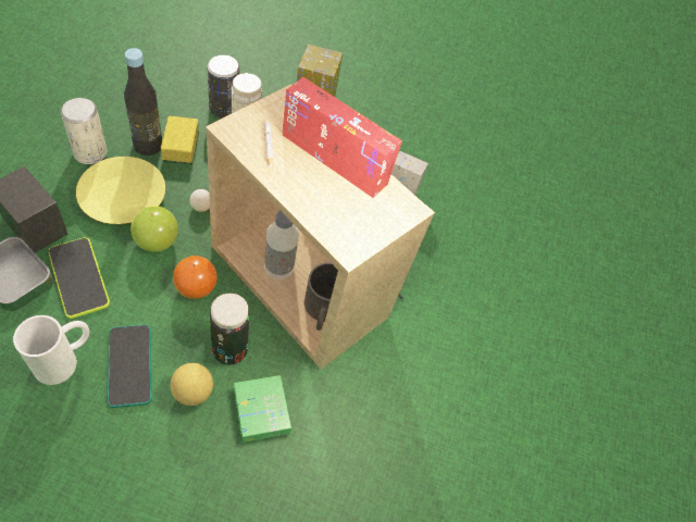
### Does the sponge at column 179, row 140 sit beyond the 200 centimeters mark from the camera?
No.

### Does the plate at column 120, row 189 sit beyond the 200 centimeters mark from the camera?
No.

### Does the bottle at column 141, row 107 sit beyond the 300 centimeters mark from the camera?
No.

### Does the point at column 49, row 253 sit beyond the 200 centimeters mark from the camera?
No.

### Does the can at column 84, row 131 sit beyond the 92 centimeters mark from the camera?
Yes.

